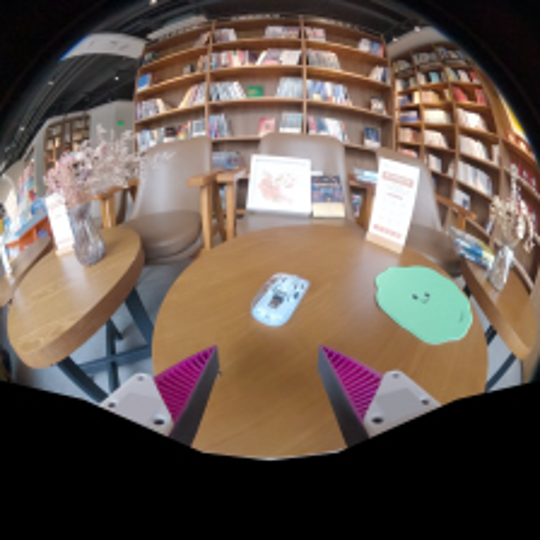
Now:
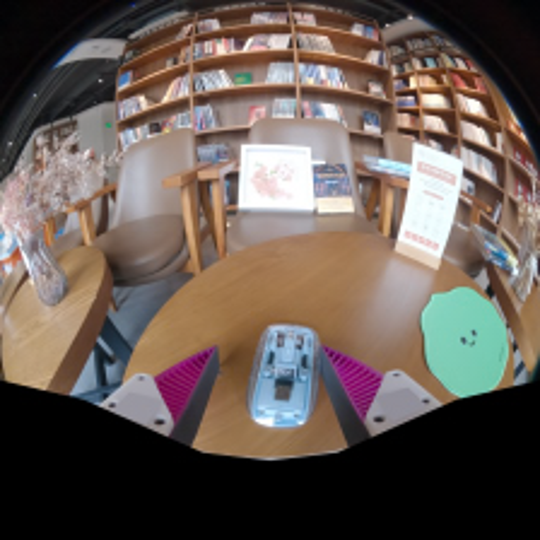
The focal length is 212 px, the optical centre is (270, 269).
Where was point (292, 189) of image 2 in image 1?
[293, 195]
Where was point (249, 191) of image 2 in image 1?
[256, 195]
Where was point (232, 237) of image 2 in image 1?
[241, 229]
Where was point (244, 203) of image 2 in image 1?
[252, 204]
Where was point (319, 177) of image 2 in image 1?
[316, 186]
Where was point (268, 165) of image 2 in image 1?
[274, 173]
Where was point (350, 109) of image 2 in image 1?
[353, 125]
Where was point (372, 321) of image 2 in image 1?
[337, 275]
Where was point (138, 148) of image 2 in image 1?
[159, 149]
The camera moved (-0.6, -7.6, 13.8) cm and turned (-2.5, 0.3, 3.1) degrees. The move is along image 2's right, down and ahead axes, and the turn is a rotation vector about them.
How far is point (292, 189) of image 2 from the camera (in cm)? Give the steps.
Match in image 1: (293, 195)
Lens distortion: small
With the camera's turn undone = (293, 195) rotated by (2.5, -0.3, -3.1) degrees = (288, 183)
Shift in y = 183 - 189 = -6 px, too small to triangulate
Estimated depth ≈ 78.8 cm
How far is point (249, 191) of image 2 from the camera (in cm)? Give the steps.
Match in image 1: (256, 195)
Lens distortion: small
With the camera's turn undone = (256, 195) rotated by (2.5, -0.3, -3.1) degrees = (250, 185)
Shift in y = 185 - 191 = -6 px, too small to triangulate
Estimated depth ≈ 78.2 cm
